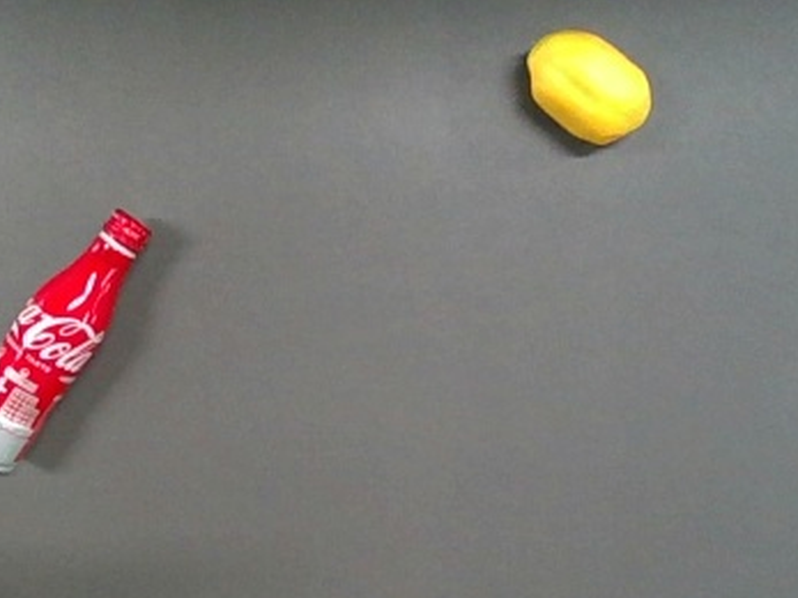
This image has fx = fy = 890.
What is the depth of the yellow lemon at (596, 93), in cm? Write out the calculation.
Real size ≈ 7.8 cm
Opposite edges: (542, 40), (632, 129)
Apparent size = √((632 - 542)² + (129 - 40)²) = 127 px
Depth = focal length · real size / apparent size = 890 · 7.8 / 127 = 54.7 cm
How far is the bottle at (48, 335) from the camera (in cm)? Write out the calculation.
Real size ≈ 5.3 cm
Opposite edges: (17, 315), (88, 362)
Apparent size = √((88 - 17)² + (362 - 315)²) = 85 px
Depth = focal length · real size / apparent size = 890 · 5.3 / 85 = 55.5 cm
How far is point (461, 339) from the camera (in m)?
0.60
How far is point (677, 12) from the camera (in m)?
0.57
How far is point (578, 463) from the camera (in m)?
0.61
